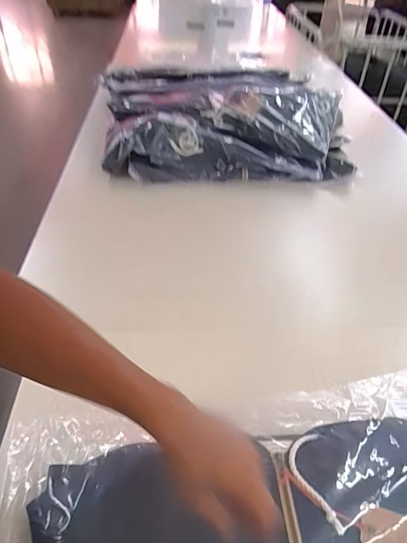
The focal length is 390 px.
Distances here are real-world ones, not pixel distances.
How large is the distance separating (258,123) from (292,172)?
166 millimetres

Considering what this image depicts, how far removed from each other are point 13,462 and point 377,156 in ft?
4.199

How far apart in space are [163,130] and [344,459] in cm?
97.6

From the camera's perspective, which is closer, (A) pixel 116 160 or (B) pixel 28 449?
(B) pixel 28 449

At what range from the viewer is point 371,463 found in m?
0.465

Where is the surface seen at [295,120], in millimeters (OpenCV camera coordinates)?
(274, -442, 1225)

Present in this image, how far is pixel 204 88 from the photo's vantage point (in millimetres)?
1306

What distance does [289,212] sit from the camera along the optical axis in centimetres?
120.0

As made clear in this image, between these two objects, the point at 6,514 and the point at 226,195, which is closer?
the point at 6,514

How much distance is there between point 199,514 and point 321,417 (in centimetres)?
22.2

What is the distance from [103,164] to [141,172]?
122mm

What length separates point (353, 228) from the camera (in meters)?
1.202

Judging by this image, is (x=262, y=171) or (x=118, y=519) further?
(x=262, y=171)

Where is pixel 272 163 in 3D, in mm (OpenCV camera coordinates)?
(195, -300, 1147)

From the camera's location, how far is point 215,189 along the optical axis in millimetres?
1173

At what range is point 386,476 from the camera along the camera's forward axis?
45.4 centimetres

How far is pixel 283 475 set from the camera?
1.528ft

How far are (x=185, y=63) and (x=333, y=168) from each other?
1.283 m

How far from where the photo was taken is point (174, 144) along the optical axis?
3.799ft

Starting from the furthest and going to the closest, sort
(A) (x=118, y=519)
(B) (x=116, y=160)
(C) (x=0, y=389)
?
(C) (x=0, y=389) > (B) (x=116, y=160) > (A) (x=118, y=519)

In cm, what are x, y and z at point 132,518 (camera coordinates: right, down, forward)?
(-8.0, 27.7, 41.4)

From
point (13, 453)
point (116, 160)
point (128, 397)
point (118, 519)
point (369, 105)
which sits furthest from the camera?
point (369, 105)

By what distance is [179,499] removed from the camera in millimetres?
424
